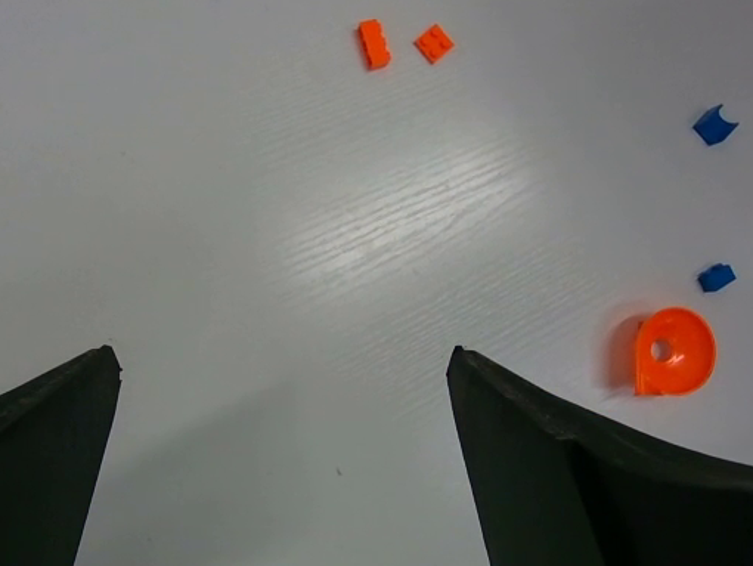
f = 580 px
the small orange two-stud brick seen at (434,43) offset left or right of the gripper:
Right: 7.8 centimeters.
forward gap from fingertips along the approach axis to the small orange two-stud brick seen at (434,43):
22.2 centimeters.
